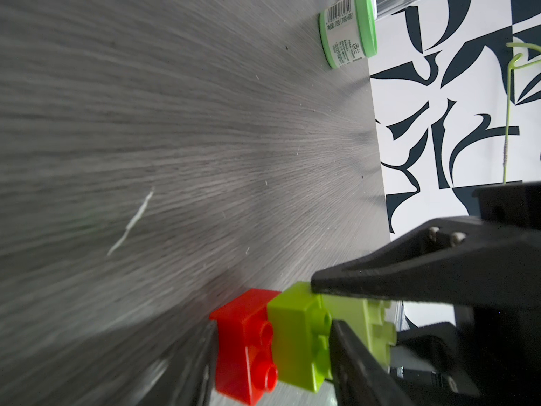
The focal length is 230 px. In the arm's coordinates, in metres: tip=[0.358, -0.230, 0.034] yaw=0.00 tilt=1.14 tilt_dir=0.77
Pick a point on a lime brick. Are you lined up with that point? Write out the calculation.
Lime brick: at (300, 346)
Where the gripper would land if it went straight down: (266, 336)
Error right in the picture ≈ 0.002 m
Error up in the picture ≈ -0.002 m
Picture right, in the arm's axes = (cos(yaw), sin(yaw)) = (cos(0.00), sin(0.00)) = (1.000, 0.000)
Picture up, in the arm's axes = (-sin(yaw), cos(yaw)) = (0.000, 1.000)
Move = error right × picture right + error up × picture up = 0.002 × (1.000, 0.000) + (-0.002) × (0.000, 1.000) = (0.002, -0.002) m
New position = tip + move = (0.358, -0.230) + (0.002, -0.002) = (0.360, -0.232) m
Distance to move = √(0.002² + (-0.002)²) = 0.003 m
Lined up (within 0.02 m)? 0.003 < 0.02, so yes
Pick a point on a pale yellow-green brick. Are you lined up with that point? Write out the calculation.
Pale yellow-green brick: at (367, 320)
Where the gripper would land if it went straight down: (266, 336)
Error right in the picture ≈ 0.017 m
Error up in the picture ≈ 0.007 m
Picture right, in the arm's axes = (cos(yaw), sin(yaw)) = (cos(0.00), sin(0.00)) = (1.000, 0.000)
Picture up, in the arm's axes = (-sin(yaw), cos(yaw)) = (0.000, 1.000)
Move = error right × picture right + error up × picture up = 0.017 × (1.000, 0.000) + 0.007 × (0.000, 1.000) = (0.017, 0.007) m
New position = tip + move = (0.358, -0.230) + (0.017, 0.007) = (0.375, -0.223) m
Distance to move = √(0.017² + 0.007²) = 0.018 m
Lined up (within 0.02 m)? 0.018 < 0.02, so yes
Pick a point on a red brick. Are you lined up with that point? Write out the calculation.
Red brick: at (245, 357)
Where the gripper would land if it went straight down: (266, 336)
Error right in the picture ≈ -0.012 m
Error up in the picture ≈ -0.004 m
Picture right, in the arm's axes = (cos(yaw), sin(yaw)) = (cos(0.00), sin(0.00)) = (1.000, 0.000)
Picture up, in the arm's axes = (-sin(yaw), cos(yaw)) = (0.000, 1.000)
Move = error right × picture right + error up × picture up = -0.012 × (1.000, 0.000) + (-0.004) × (0.000, 1.000) = (-0.012, -0.004) m
New position = tip + move = (0.358, -0.230) + (-0.012, -0.004) = (0.346, -0.234) m
Distance to move = √((-0.012)² + (-0.004)²) = 0.013 m
Lined up (within 0.02 m)? 0.013 < 0.02, so yes
